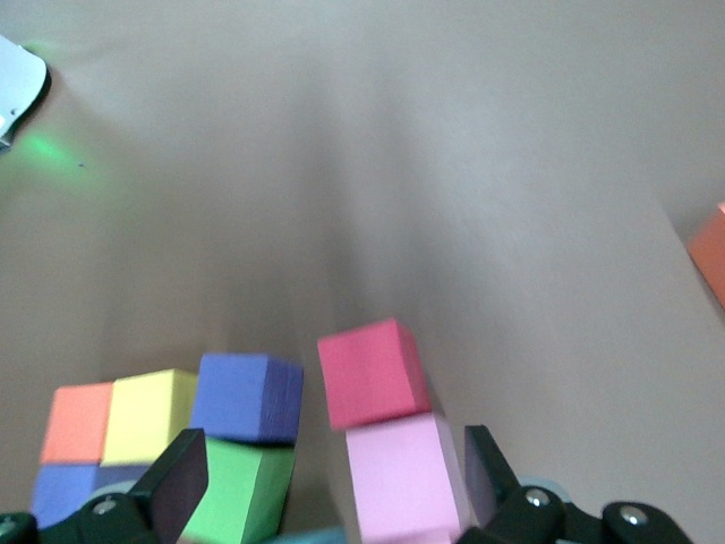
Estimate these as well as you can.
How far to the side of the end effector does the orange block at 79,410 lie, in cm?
Close to 22.0 cm left.

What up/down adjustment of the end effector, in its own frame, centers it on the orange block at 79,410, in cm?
It's 7.3 cm down.

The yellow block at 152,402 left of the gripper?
yep

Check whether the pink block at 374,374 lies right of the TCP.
yep

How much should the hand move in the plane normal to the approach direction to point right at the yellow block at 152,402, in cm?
Go 15.1 cm left and 5.8 cm down.

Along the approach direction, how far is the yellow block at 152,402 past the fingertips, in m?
0.165 m.

